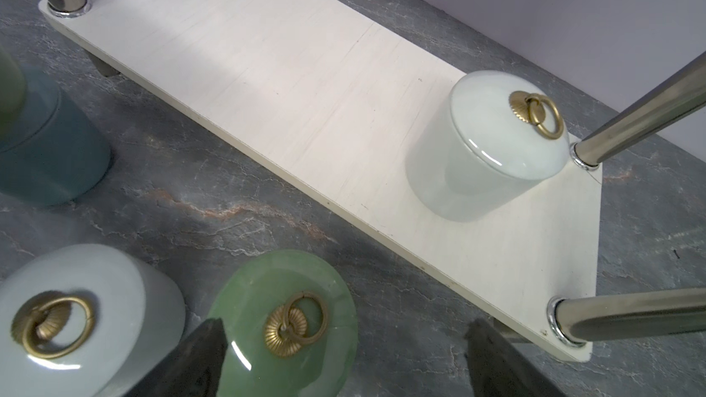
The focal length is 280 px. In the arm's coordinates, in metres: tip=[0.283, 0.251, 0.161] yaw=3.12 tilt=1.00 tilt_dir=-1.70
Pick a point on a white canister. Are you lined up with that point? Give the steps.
White canister: pixel (68, 324)
Going straight down, the gripper lands at: (325, 343)
Error right in the picture ~ -0.121 m
Error up in the picture ~ 0.005 m
Picture right, in the arm's axes = (cos(yaw), sin(yaw)) = (cos(3.12), sin(3.12)) = (-1.000, 0.022)
Picture up, in the arm's axes = (-sin(yaw), cos(yaw)) = (-0.022, -1.000)
Move = error right * picture right + error up * picture up = -0.121 * (-1.000, 0.022) + 0.005 * (-0.022, -1.000) = (0.121, -0.008) m
Target = tip + move = (0.283, 0.251) + (0.121, -0.008) = (0.404, 0.243) m
Length of the move = sqrt(0.121**2 + (-0.008)**2) = 0.121 m
Lined up (within 0.02 m)? 0.121 >= 0.02, so no
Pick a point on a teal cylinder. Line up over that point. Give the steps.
Teal cylinder: pixel (50, 159)
Going straight down, the gripper lands at: (325, 343)
Error right in the picture ~ -0.197 m
Error up in the picture ~ 0.105 m
Picture right, in the arm's axes = (cos(yaw), sin(yaw)) = (cos(3.12), sin(3.12)) = (-1.000, 0.022)
Picture up, in the arm's axes = (-sin(yaw), cos(yaw)) = (-0.022, -1.000)
Move = error right * picture right + error up * picture up = -0.197 * (-1.000, 0.022) + 0.105 * (-0.022, -1.000) = (0.195, -0.109) m
Target = tip + move = (0.283, 0.251) + (0.195, -0.109) = (0.478, 0.142) m
Length of the move = sqrt(0.195**2 + (-0.109)**2) = 0.223 m
Lined up already (within 0.02 m)? 0.223 >= 0.02, so no
